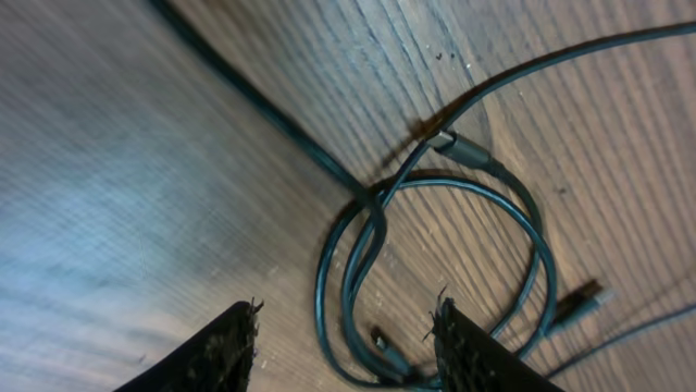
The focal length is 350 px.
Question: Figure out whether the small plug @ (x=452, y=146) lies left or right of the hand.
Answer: Right, judging by the image.

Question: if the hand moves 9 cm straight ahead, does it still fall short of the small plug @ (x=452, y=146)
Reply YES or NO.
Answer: NO

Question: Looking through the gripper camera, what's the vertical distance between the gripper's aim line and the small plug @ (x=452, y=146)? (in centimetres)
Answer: Should be 2.7 cm up.

